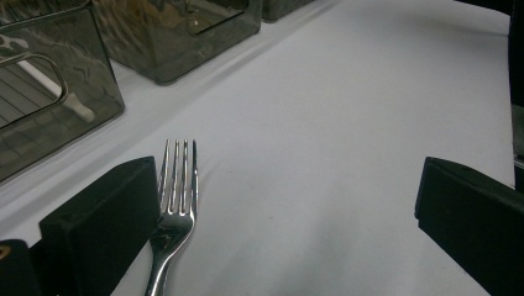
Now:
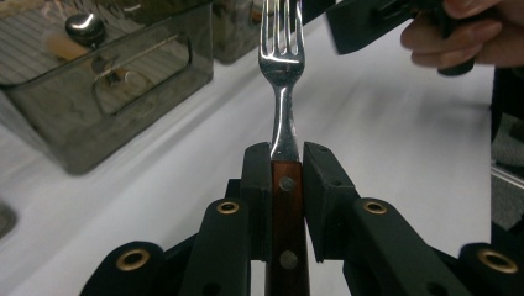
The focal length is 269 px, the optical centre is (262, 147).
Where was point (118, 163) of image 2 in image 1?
[193, 79]
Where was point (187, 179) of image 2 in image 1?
[250, 91]
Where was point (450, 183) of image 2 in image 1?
[472, 104]
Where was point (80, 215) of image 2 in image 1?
[171, 108]
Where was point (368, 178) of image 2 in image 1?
[400, 97]
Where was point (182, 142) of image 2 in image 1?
[242, 69]
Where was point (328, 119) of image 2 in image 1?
[360, 59]
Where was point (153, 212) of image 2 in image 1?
[227, 109]
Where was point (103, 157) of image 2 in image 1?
[182, 73]
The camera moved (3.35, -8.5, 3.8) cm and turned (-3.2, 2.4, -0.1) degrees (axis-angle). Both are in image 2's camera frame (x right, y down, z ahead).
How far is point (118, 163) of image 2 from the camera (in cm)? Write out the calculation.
Match in image 1: (193, 79)
Lens distortion: small
Without the rotation = (193, 79) rotated by (3.2, -2.4, 0.1) degrees = (180, 62)
Shift in y = 62 - 163 = -101 px
Pixels from centre = 62 - 147 = -85 px
Depth = (focal length · move down - pixels from centre · move ahead) / shift = (269 · (-8.5) - (-85) · 3.8) / (-101) = (-2286.5 - (-323)) / (-101) = -1963.5 / (-101) = 19.4 cm
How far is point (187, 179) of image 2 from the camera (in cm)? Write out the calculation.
Match in image 1: (250, 91)
Lens distortion: small
Without the rotation = (250, 91) rotated by (3.2, -2.4, 0.1) degrees = (239, 75)
Shift in y = 75 - 179 = -104 px
Pixels from centre = 75 - 147 = -72 px
Depth = (focal length · move down - pixels from centre · move ahead) / shift = (269 · (-8.5) - (-72) · 3.8) / (-104) = (-2286.5 - (-273.6)) / (-104) = -2012.9 / (-104) = 19.4 cm
